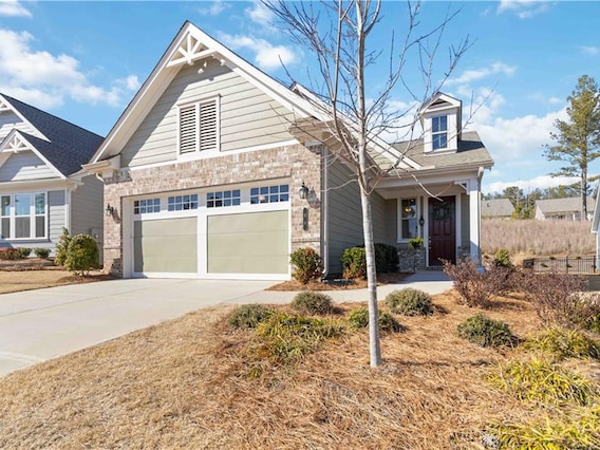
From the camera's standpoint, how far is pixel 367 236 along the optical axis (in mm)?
3143

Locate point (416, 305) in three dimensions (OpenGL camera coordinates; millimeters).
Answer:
(1575, -1092, -4832)

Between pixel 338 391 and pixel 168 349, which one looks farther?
pixel 168 349

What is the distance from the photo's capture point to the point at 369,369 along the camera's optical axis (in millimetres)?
3047

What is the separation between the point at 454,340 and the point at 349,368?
1.34 metres

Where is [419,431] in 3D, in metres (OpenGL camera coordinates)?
(0.75, -1.30, -2.24)

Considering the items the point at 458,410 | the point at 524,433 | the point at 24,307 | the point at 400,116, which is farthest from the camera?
the point at 24,307

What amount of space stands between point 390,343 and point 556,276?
2783 mm

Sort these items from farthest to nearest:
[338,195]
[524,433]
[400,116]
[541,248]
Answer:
[541,248] > [338,195] > [400,116] > [524,433]

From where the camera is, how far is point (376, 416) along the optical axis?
243 centimetres

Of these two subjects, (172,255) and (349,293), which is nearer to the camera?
(349,293)

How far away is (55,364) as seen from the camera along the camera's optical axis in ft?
11.5

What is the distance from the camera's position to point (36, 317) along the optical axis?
5529 millimetres

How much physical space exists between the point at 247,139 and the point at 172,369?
718 centimetres

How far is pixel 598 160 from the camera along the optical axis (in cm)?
2657

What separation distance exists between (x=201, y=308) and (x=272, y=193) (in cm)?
432

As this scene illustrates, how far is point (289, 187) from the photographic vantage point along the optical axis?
8.99 meters

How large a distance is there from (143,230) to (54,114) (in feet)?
45.8

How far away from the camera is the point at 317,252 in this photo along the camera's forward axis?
8.27m

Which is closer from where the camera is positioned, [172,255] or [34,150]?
[172,255]

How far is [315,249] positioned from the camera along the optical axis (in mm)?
8335

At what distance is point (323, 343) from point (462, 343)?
1400 millimetres

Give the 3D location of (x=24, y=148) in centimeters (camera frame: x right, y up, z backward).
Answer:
(-1212, 337, -1518)
